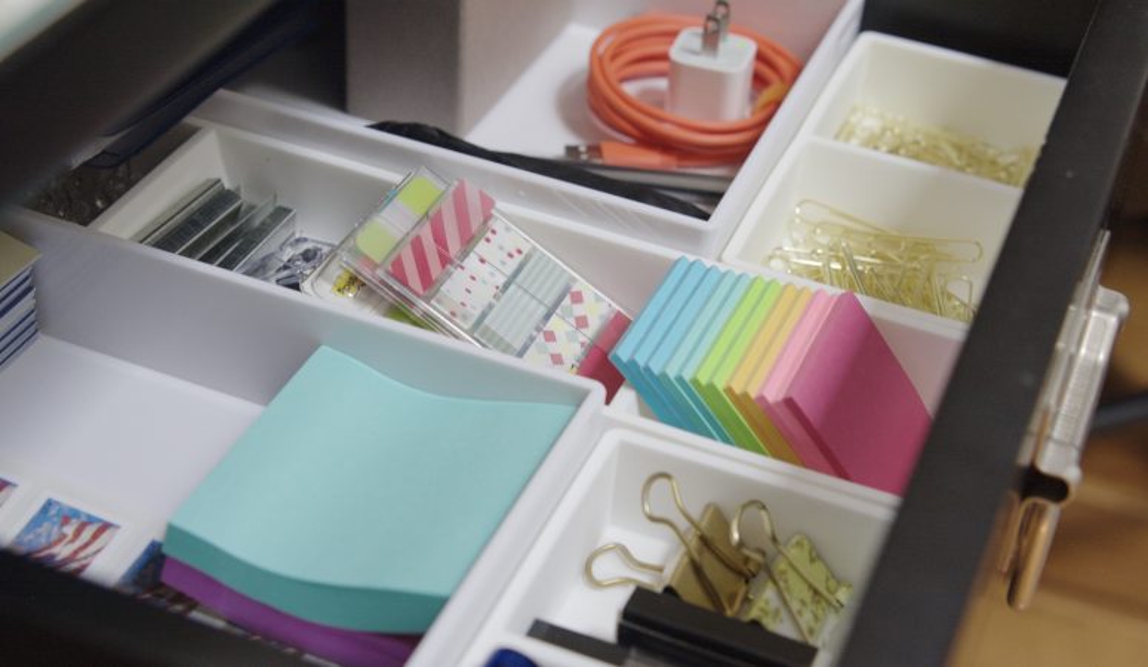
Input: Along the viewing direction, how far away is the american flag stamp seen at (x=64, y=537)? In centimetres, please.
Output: 60.2
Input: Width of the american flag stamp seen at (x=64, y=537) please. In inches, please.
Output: 0.8
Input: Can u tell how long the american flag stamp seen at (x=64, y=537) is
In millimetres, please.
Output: 30
